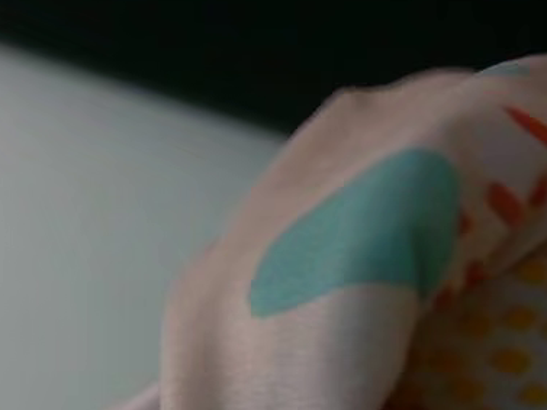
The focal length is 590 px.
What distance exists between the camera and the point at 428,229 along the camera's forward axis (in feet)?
0.228

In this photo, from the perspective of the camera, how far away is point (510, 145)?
0.090 m

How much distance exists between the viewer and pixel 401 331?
0.208 ft

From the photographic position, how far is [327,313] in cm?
6.1

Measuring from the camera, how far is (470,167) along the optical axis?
8.1cm

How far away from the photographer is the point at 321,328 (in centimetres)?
6.1

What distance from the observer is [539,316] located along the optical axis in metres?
0.106

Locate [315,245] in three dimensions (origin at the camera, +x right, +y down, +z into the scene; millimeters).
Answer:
(5, 5, 68)

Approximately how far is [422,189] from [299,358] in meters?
0.025

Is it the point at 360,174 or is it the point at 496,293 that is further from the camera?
the point at 496,293

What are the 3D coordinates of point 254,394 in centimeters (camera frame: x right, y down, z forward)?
(-0.2, 2.0, 6.1)

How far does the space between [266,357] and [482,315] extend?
5.7cm

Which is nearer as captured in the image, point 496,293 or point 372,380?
point 372,380

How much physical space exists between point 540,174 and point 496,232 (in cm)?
1.3

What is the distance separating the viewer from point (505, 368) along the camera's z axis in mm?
102

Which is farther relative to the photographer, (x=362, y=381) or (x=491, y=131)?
(x=491, y=131)

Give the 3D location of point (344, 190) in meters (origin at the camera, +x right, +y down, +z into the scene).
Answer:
(0.008, -0.002, 0.074)

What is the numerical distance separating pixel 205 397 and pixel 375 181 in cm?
3.2

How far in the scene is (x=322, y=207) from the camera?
7.4 cm
